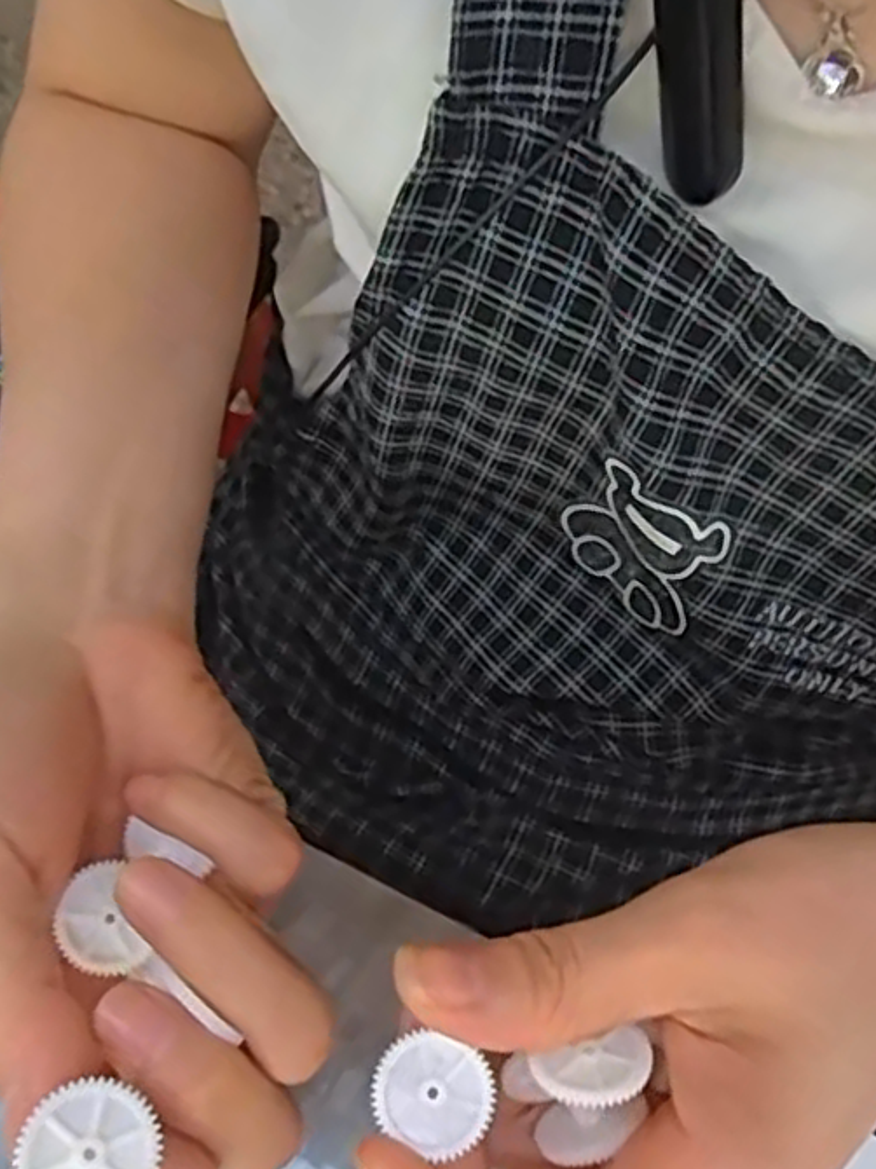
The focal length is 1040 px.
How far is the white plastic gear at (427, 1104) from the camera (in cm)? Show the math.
Edge pixels: (434, 1031), (434, 1164)
Real size ≈ 2.4 cm
Apparent size = 1164 - 1031 = 133 px
Depth = focal length * real size / apparent size = 1040 * 2.4 / 133 = 18.8 cm
